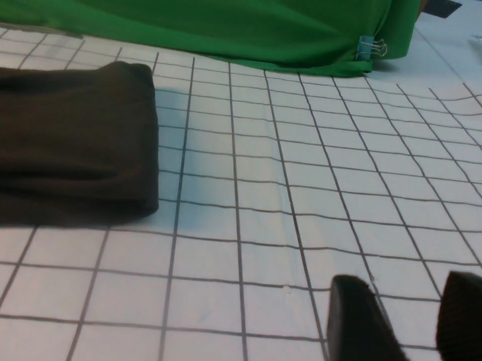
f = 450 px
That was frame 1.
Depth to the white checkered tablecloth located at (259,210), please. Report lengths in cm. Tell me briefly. Maybe 37.4 cm.
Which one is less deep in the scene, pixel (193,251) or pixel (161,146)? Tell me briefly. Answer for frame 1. Pixel (193,251) is in front.
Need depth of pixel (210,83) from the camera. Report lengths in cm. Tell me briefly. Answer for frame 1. Somewhere near 54.8 cm.
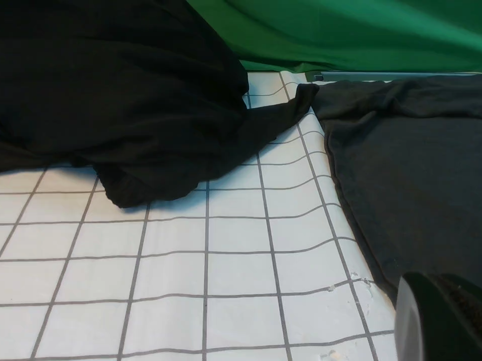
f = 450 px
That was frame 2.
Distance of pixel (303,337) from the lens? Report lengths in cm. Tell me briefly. Looks like 25.9 cm.
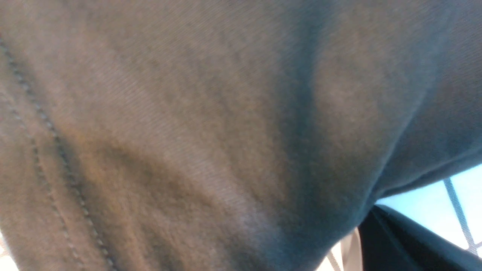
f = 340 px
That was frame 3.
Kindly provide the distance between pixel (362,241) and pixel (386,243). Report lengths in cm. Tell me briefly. Best guess: 0.7 cm.
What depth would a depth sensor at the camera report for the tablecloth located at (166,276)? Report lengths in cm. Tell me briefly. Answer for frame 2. The tablecloth located at (166,276) sits about 29.8 cm away.
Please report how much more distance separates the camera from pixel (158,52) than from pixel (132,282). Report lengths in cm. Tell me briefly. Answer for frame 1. by 29.6 cm
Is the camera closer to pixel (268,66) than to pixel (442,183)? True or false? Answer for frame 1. false
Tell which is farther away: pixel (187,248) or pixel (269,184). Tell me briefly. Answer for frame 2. Pixel (269,184) sits farther back.
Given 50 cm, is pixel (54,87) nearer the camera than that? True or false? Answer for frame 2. true
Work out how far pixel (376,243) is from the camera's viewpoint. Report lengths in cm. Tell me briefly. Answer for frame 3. Roughly 9.2 cm.
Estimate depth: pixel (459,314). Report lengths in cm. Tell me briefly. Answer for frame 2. Around 9.2 cm.
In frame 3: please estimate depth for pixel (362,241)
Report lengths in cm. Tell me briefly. I'd say 9.6 cm.
